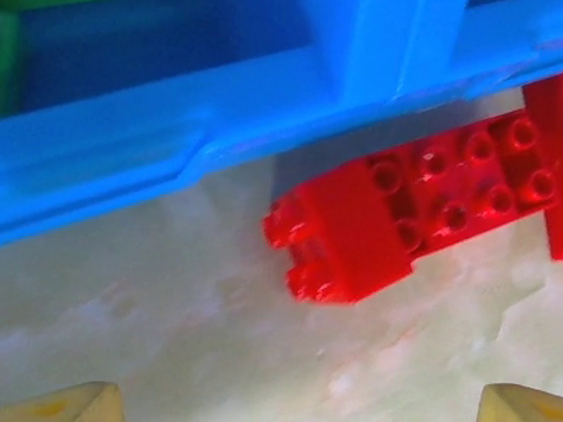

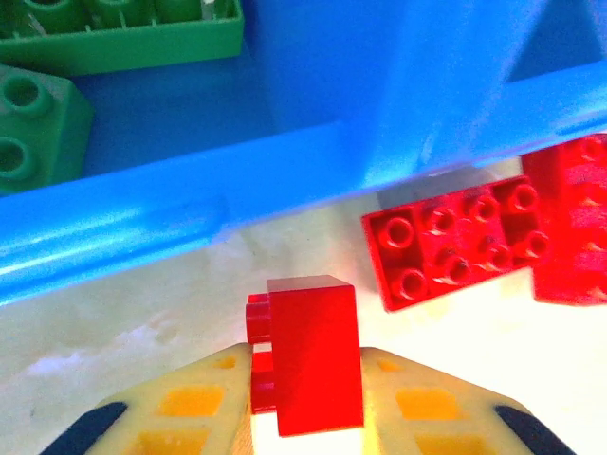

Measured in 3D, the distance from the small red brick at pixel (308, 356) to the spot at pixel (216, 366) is 2 cm.
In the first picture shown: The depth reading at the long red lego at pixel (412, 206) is 15 cm.
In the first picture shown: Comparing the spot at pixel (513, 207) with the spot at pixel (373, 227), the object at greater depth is the spot at pixel (513, 207).
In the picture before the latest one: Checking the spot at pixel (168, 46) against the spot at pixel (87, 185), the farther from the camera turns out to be the spot at pixel (168, 46).
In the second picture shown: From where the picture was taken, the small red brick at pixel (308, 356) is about 8 cm away.
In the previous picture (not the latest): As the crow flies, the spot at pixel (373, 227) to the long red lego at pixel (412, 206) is 2 cm.
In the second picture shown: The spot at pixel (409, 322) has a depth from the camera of 13 cm.
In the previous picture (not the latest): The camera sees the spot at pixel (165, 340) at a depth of 15 cm.
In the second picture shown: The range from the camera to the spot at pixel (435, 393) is 7 cm.
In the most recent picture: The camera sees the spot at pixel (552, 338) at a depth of 15 cm.
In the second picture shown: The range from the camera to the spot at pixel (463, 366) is 14 cm.
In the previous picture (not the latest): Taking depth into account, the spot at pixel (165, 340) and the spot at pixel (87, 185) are 6 cm apart.
